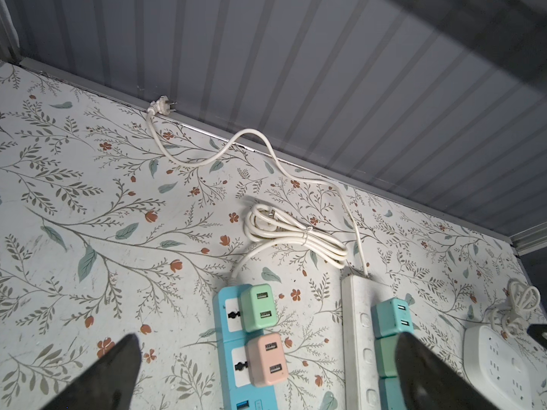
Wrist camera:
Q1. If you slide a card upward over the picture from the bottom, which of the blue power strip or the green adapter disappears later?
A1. the green adapter

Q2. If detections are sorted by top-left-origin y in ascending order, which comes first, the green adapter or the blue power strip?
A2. the green adapter

